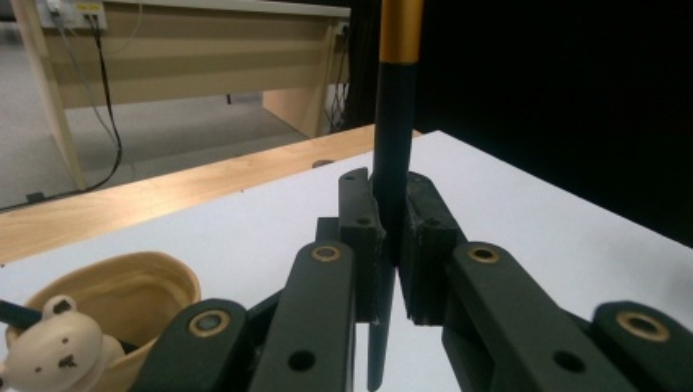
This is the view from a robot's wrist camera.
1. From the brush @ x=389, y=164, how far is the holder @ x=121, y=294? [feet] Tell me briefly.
It comes to 0.6 feet.
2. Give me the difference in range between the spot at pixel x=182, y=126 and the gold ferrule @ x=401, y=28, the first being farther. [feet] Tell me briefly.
The gap is 6.3 feet.
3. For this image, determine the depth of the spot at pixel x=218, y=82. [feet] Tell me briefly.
I'd estimate 5.1 feet.
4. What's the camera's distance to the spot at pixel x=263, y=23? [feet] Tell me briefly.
About 5.0 feet.
